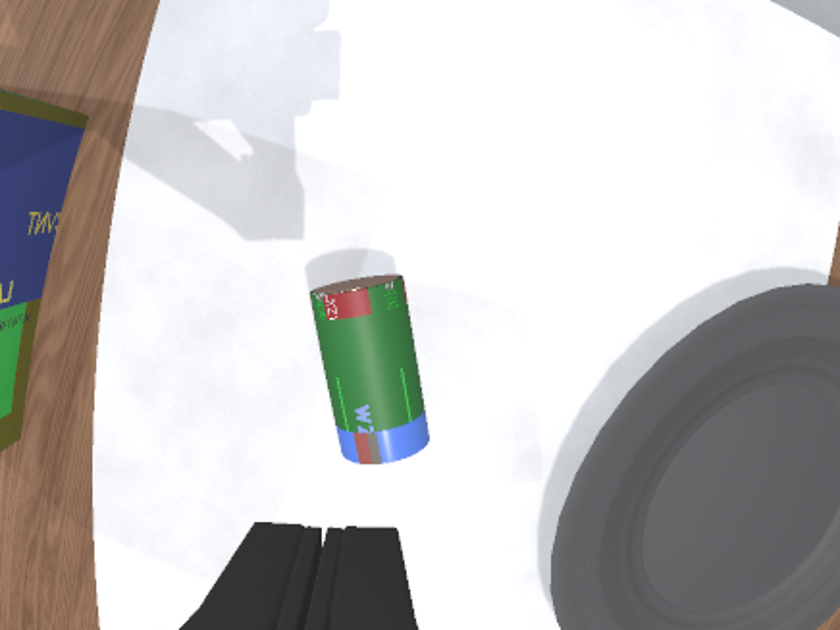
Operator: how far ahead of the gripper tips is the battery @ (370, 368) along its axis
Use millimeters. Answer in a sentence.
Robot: Moving straight along its axis, the tool tip reaches the level of the battery @ (370, 368) after 112 mm.
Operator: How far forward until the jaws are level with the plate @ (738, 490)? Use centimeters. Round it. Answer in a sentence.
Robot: Along where the gripper points, the separation between its tips and the plate @ (738, 490) is 14 cm.
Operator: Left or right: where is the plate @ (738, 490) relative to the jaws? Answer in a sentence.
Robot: Horizontally, the plate @ (738, 490) is offset from the gripper to the right.
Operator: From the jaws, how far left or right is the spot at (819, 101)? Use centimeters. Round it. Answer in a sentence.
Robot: Compared with the fingertips, the spot at (819, 101) sits off to the side by 20 cm right.
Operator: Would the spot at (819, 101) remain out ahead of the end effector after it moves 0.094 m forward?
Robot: yes
